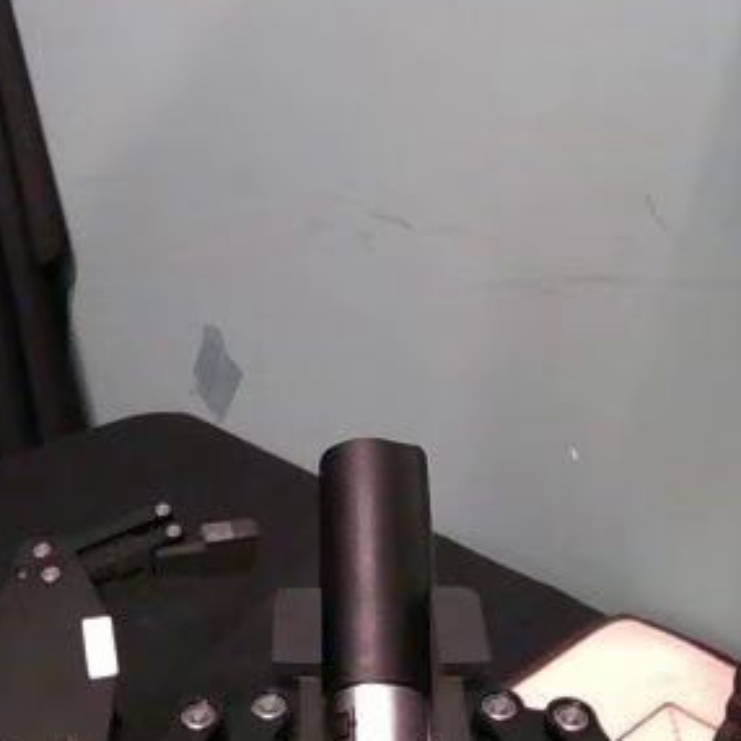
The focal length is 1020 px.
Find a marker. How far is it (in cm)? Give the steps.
Position in the image: (374, 535)
Opposite edges: (322, 634), (431, 634)
Apparent size = 431 − 322 = 109 px
Physical size ≈ 1.7 cm
Depth = focal length × physical size ÷ apparent size = 1020 × 1.7 ÷ 109 = 15.9 cm
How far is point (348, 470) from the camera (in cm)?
17.2
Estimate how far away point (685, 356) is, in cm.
45.2
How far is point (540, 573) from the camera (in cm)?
54.7
